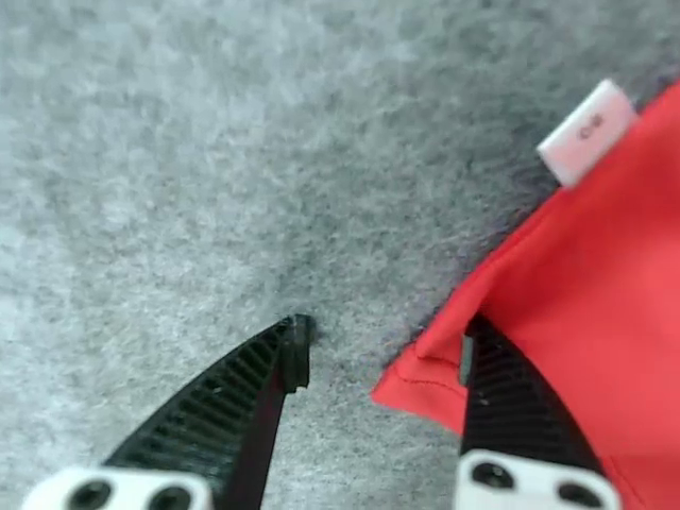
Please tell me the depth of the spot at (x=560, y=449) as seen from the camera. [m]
Around 0.08 meters
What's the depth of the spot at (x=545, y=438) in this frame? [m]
Around 0.08 meters
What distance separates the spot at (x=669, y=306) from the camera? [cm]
Around 11 centimeters
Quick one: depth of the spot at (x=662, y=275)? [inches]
Around 4 inches
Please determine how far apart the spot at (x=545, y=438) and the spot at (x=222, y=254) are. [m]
Around 0.07 meters
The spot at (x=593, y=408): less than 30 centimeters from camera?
Yep
